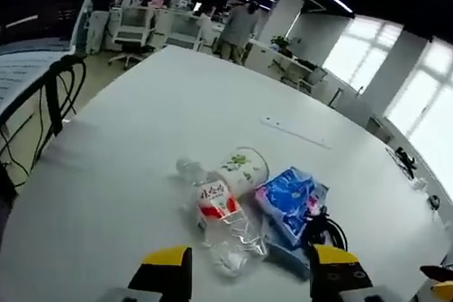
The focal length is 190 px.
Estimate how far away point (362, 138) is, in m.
1.030
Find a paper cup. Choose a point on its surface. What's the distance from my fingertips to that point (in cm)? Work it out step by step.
Where the fingertips would meet: pixel (247, 238), depth ≈ 12.4 cm
Paper cup: pixel (243, 170), depth ≈ 27.4 cm
Ahead = object depth - fingertip depth = 27.4 - 12.4 = 15.0 cm
Right of the fingertips ≈ -0.8 cm
Down from the fingertips ≈ -4.2 cm
Distance = sqrt(ahead^2 + right^2 + down^2) = sqrt(15.0^2 + (-0.8)^2 + (-4.2)^2) = 15.6 cm
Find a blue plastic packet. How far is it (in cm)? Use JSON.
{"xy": [292, 196], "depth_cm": 32.8}
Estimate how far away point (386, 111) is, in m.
2.426
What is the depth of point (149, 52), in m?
2.153
